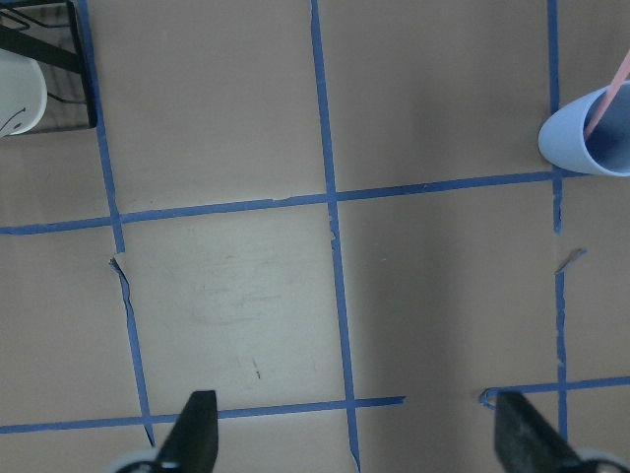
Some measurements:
**How far back from the lens is the spot at <214, 46> in inches? No need to be exact. Tell me briefly.**
19 inches from the camera.

**Distance of the spot at <222, 87> from the lens in inches? No need to be exact. Tell me briefly.**
About 19 inches from the camera.

**Estimate the camera's range to the spot at <190, 184>. (in inches) No need to be exact. Tell me briefly.**
About 19 inches.

**Check whether the distance from the camera to the spot at <214, 152> is below 50 inches. True or false?**
true

**What's the depth of the spot at <418, 182> in this frame in inches? No need to be exact. Answer in a sentence.**
That's 19 inches.

